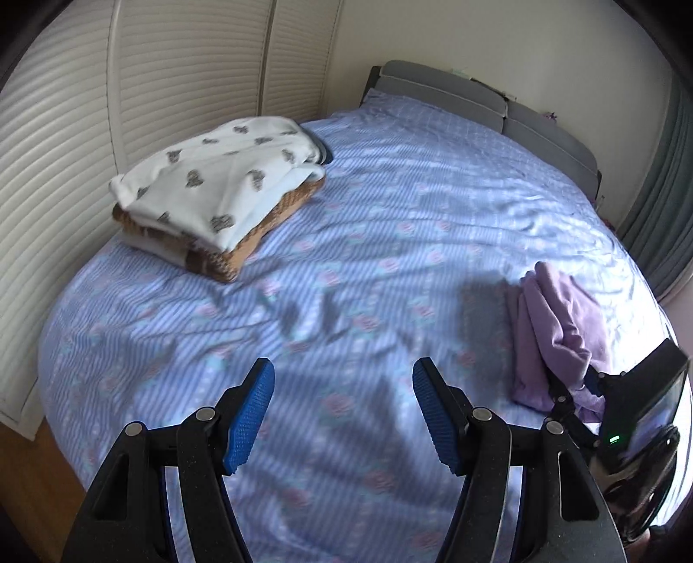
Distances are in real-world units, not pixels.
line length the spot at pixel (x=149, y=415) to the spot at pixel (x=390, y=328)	23.0 cm
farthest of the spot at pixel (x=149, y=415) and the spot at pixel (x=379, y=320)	the spot at pixel (x=379, y=320)
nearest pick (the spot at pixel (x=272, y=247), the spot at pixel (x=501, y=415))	the spot at pixel (x=501, y=415)
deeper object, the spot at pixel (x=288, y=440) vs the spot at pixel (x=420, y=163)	the spot at pixel (x=420, y=163)
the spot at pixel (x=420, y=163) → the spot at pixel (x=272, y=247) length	44.6 cm
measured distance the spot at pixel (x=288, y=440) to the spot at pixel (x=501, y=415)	19.3 cm
